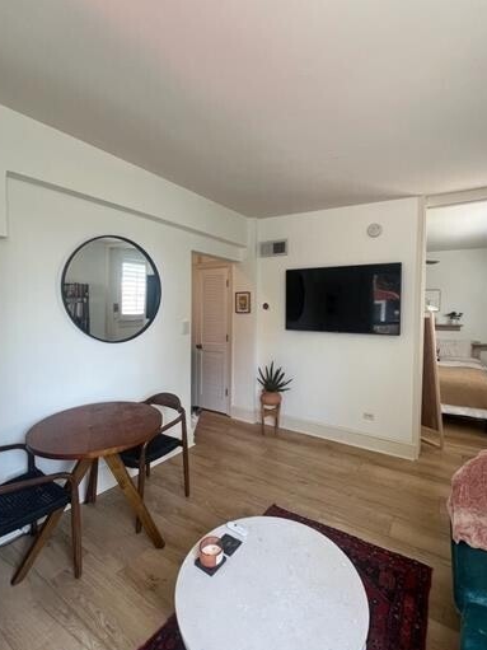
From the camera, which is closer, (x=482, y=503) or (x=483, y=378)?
(x=482, y=503)

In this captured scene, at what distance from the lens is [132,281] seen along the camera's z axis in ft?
8.53

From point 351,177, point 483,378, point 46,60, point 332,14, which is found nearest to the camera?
point 332,14

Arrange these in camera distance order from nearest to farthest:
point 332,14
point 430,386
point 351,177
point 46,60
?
point 332,14, point 46,60, point 351,177, point 430,386

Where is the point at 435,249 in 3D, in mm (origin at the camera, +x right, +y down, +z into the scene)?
(3579, -1403, 5606)

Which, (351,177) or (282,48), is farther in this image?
(351,177)

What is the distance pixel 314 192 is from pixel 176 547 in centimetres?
300

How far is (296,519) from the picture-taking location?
2.10 m

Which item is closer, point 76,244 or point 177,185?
point 76,244

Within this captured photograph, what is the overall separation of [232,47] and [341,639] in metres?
2.19

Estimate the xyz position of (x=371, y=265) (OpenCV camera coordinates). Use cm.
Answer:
(132, -62, 310)

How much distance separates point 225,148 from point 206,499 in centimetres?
256

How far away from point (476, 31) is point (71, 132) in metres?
2.19

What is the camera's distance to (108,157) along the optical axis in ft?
7.32

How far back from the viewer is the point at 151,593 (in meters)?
1.59

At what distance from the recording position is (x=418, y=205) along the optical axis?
2.89 metres

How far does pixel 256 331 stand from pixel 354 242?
1563 mm

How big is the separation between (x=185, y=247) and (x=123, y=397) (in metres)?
1.52

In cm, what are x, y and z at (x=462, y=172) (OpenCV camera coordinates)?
(173, -121, 237)

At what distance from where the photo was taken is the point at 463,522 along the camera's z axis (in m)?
1.43

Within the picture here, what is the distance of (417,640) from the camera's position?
1.36 metres

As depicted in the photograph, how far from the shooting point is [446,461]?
2962 mm

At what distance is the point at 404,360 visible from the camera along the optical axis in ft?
9.94
